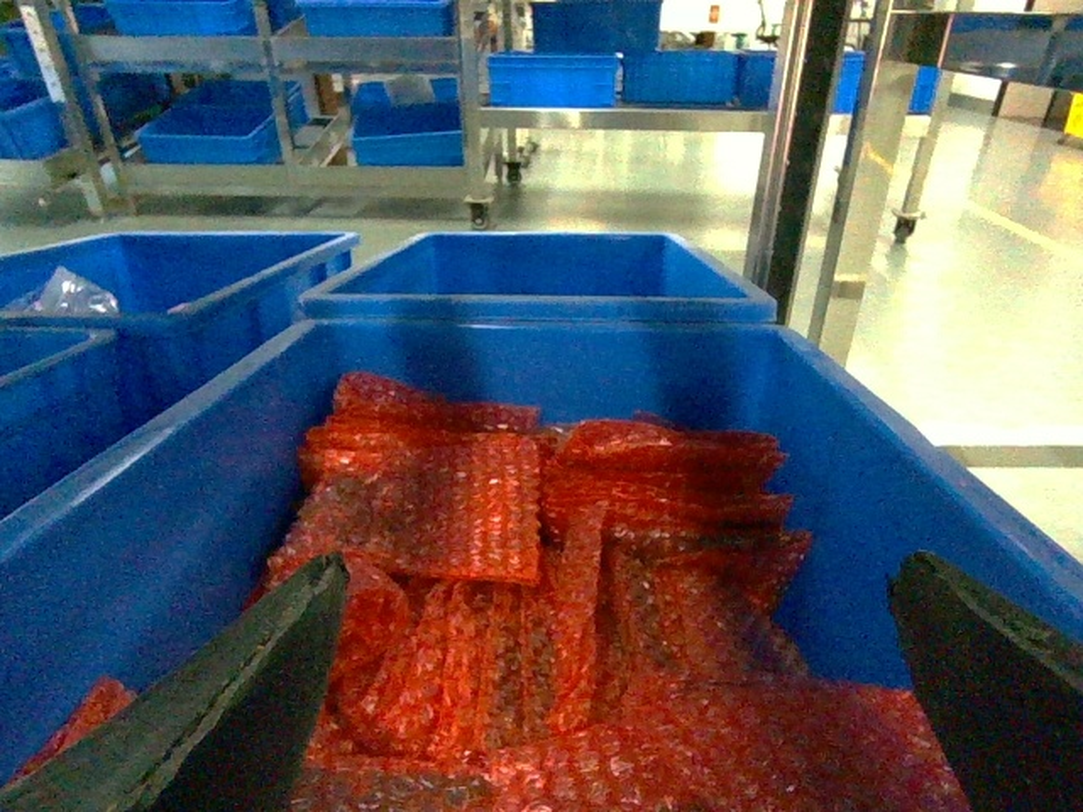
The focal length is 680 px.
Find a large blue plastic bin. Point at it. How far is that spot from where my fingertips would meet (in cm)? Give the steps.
Where the fingertips would meet: at (613, 574), depth ~ 10.1 cm
Large blue plastic bin: at (452, 278), depth ~ 91.2 cm
Forward = object depth - fingertip depth = 91.2 - 10.1 = 81.1 cm
Right of the fingertips ~ -14.4 cm
Down from the fingertips ~ -21.4 cm
Distance = sqrt(forward**2 + right**2 + down**2) = sqrt(81.1**2 + (-14.4)**2 + (-21.4)**2) = 85.1 cm
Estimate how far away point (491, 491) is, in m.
0.38
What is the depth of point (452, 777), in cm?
22.7
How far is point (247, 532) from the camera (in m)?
0.36
